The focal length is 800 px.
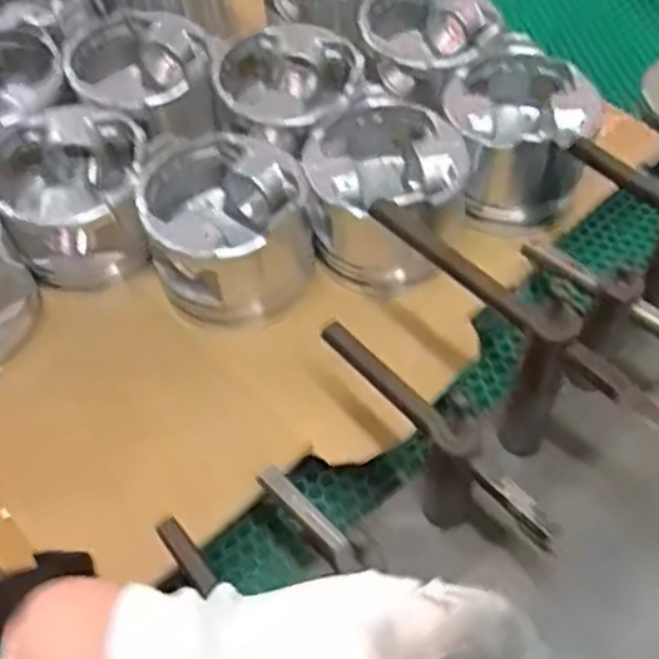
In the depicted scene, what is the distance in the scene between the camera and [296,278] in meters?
0.52

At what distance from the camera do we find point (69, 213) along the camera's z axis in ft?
1.60

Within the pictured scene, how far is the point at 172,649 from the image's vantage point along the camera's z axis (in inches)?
9.20

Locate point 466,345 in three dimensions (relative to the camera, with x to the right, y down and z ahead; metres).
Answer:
(0.088, 0.010, 0.509)

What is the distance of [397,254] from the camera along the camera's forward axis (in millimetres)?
516

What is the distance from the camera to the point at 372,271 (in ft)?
1.72

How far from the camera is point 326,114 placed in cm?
53.1

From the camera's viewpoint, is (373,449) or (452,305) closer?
(373,449)

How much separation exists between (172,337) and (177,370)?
0.073 ft

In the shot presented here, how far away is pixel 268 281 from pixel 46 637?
29.6 cm

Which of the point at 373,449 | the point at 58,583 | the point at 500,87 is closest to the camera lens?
the point at 58,583

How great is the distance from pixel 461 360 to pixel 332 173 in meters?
0.14

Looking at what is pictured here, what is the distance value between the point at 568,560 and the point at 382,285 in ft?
0.71

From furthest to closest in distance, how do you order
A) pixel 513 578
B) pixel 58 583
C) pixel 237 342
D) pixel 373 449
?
pixel 237 342
pixel 373 449
pixel 513 578
pixel 58 583

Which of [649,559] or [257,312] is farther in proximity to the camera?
[257,312]

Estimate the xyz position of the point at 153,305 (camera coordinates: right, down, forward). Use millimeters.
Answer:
(-116, -16, 534)

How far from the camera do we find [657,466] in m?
0.43

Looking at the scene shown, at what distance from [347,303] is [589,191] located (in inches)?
7.60

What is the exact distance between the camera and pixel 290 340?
505 mm

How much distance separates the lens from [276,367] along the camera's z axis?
499mm

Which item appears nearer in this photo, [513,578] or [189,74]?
[513,578]

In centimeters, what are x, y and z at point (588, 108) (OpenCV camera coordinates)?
(16.9, -14.4, 52.2)

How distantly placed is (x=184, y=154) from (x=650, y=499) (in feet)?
1.13
